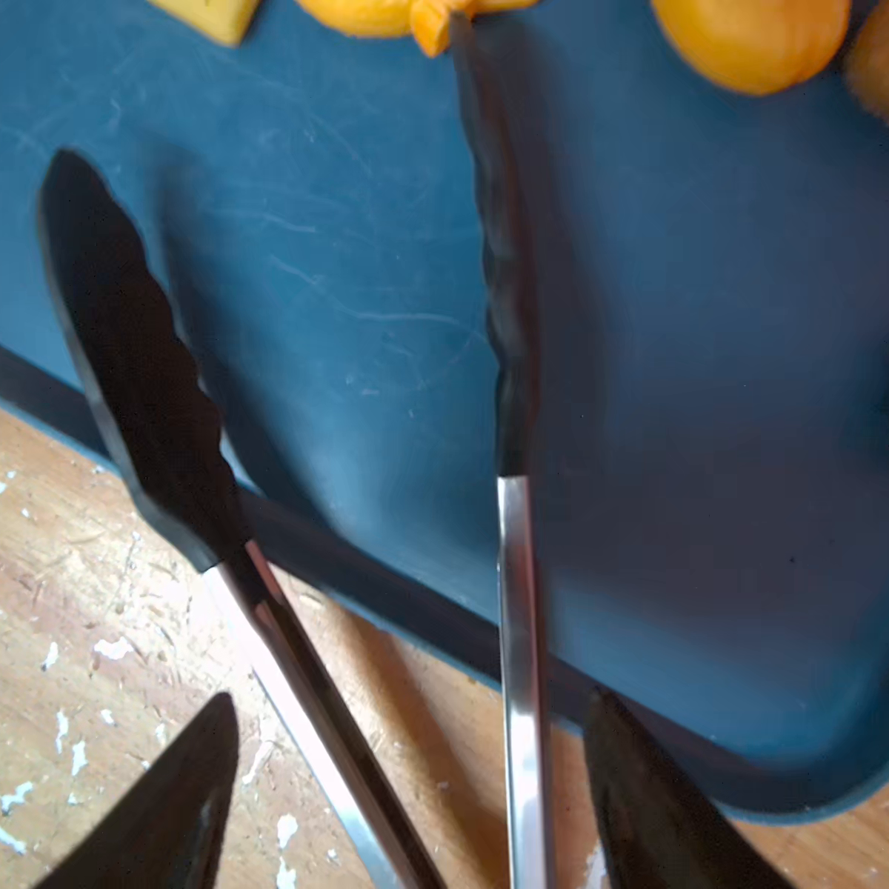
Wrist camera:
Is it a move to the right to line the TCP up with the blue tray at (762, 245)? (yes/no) Yes
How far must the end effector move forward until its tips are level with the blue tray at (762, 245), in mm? 72 mm
